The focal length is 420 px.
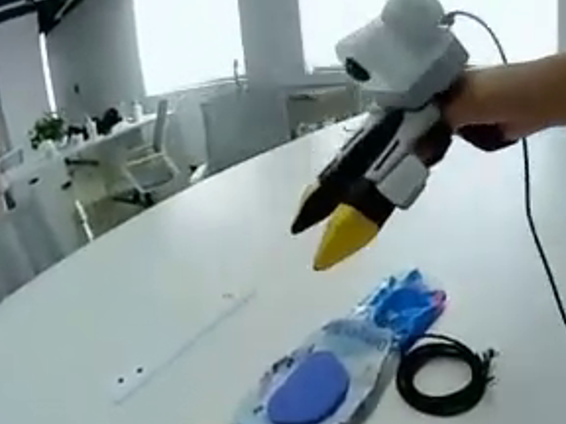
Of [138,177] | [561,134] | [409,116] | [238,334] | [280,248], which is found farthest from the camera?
[138,177]

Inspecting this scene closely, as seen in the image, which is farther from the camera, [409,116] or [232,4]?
[232,4]

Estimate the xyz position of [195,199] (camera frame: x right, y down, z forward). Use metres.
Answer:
(-0.254, -0.041, 1.182)

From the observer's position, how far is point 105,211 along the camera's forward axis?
3919 mm

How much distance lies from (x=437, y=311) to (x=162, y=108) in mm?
2823

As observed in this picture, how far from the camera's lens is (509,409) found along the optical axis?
0.356 metres

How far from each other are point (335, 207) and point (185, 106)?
3.867 m

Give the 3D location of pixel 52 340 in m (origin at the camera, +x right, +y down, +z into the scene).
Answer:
(-0.447, 0.211, 0.663)

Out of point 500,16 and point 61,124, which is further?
point 61,124

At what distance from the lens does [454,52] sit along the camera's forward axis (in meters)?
0.245

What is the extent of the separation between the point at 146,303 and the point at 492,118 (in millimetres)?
644

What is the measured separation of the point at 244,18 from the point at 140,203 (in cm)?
164.4

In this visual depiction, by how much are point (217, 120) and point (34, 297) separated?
5.521ft

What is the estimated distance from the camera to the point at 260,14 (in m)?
3.020

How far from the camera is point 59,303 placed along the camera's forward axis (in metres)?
0.784

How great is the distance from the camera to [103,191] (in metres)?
4.414

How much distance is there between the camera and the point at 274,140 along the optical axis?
2.326 meters

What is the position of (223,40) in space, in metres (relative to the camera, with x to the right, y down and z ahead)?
(-0.601, -1.528, 3.469)

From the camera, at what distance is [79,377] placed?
21.90 inches

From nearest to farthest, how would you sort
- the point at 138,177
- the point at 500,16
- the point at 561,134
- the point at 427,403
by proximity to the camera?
the point at 427,403, the point at 561,134, the point at 500,16, the point at 138,177

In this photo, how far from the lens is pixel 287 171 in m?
1.252

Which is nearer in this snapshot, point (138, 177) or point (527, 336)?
point (527, 336)

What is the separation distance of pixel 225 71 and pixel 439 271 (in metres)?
3.362
